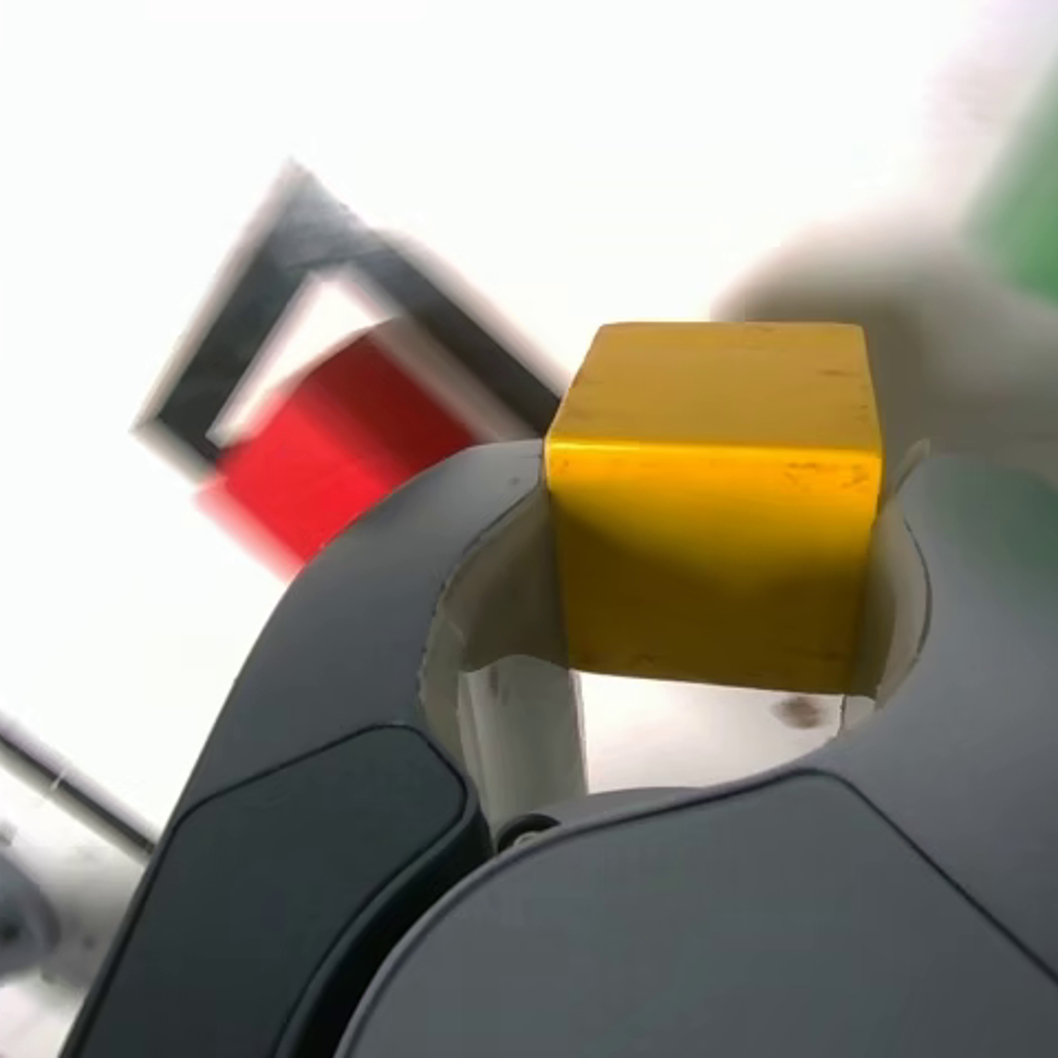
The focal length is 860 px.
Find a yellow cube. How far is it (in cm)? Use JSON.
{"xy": [717, 499], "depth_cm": 10.1}
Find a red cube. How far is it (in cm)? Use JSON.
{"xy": [331, 437], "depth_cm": 17.7}
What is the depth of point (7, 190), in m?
0.21
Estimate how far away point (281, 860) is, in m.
0.07
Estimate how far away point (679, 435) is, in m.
0.10
